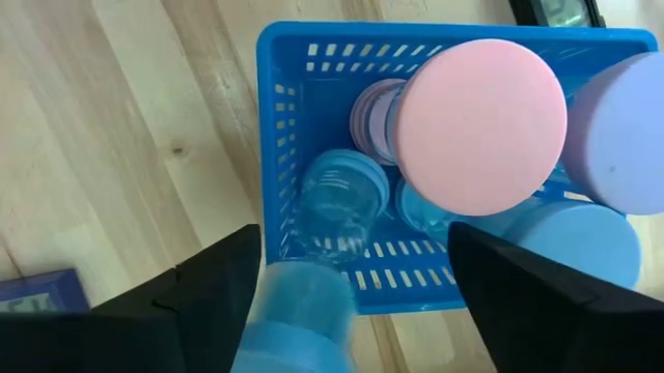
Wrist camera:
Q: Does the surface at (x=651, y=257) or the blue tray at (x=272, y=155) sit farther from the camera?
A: surface at (x=651, y=257)
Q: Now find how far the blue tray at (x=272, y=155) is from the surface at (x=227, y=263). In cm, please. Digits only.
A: 4.9
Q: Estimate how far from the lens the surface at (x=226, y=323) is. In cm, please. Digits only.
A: 7.7
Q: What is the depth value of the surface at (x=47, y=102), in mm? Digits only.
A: 165
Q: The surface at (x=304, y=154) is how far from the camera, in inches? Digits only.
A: 7.0
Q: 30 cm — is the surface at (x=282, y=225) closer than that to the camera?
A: yes
